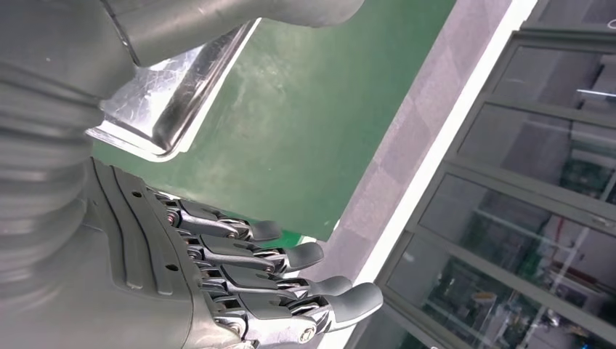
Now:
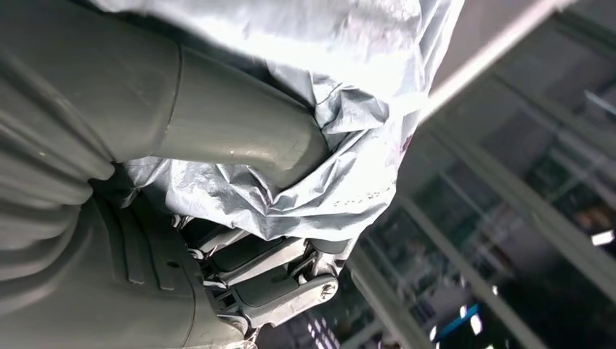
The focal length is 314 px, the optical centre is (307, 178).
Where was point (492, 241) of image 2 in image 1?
[564, 265]
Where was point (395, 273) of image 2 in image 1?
[475, 334]
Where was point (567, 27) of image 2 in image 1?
[530, 40]
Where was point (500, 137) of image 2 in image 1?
[519, 154]
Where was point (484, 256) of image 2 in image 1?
[563, 284]
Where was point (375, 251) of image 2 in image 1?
[443, 316]
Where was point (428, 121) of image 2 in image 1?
[442, 164]
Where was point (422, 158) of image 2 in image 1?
[450, 200]
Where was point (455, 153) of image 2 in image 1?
[481, 185]
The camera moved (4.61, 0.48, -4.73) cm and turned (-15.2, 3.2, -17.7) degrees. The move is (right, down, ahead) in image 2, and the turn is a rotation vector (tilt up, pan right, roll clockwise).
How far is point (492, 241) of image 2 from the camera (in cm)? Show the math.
Match in image 1: (564, 265)
Lens distortion: small
Without the rotation = (564, 265) rotated by (15.2, -3.2, 17.7) degrees = (499, 242)
Parallax in x = 499 - 492 = 7 px, too small to triangulate
Estimated depth ≈ 244.4 cm
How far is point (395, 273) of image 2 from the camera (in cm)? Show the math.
Match in image 1: (475, 334)
Lens distortion: small
Without the rotation = (475, 334) rotated by (15.2, -3.2, 17.7) degrees = (401, 274)
Parallax in x = 401 - 395 = 6 px, too small to triangulate
Estimated depth ≈ 264.1 cm
